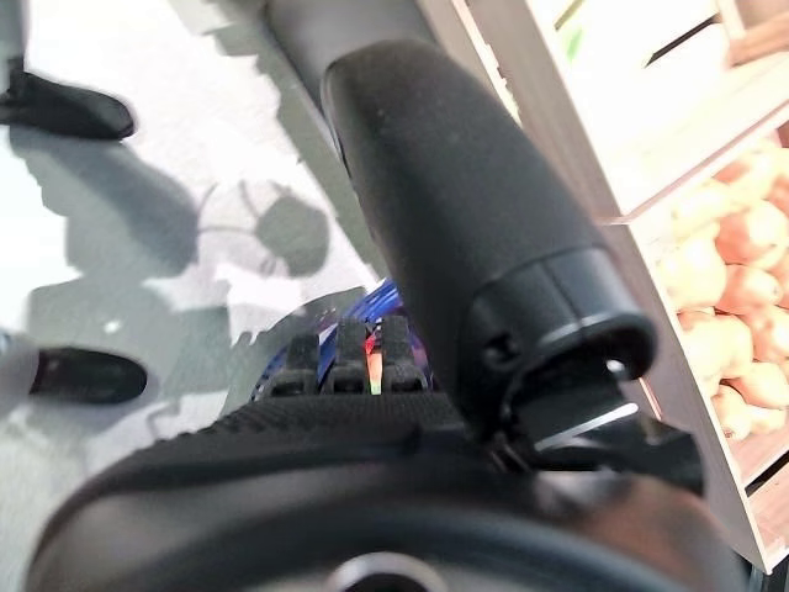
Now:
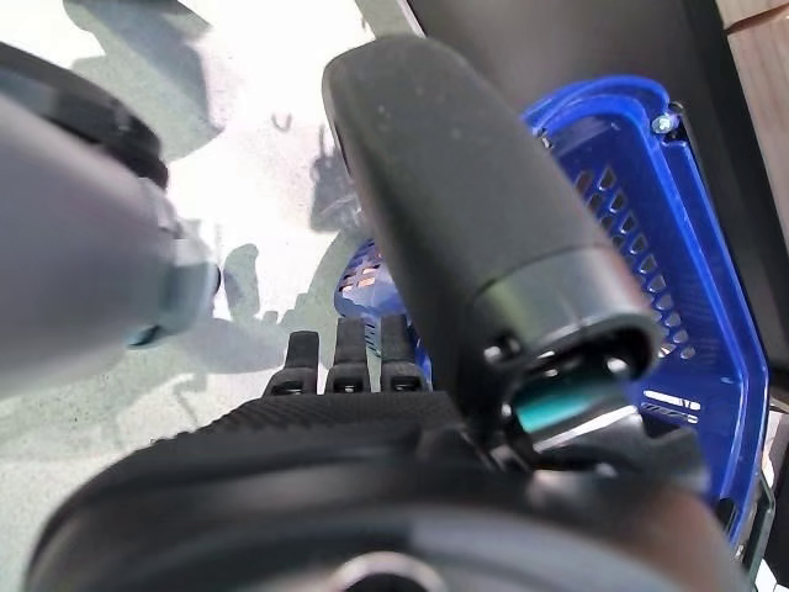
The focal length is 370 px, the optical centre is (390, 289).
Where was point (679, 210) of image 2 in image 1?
hidden
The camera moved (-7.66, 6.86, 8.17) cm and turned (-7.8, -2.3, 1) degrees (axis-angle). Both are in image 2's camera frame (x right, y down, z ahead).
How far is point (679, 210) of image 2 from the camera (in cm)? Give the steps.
Match in image 1: hidden, so can't triangulate
Depth ≈ 31.5 cm
